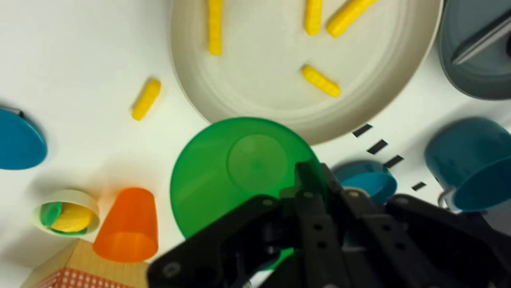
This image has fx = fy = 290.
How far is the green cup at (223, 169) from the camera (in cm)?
17.1
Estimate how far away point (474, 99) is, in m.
0.40
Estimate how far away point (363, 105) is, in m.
0.35
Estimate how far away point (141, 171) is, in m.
0.40
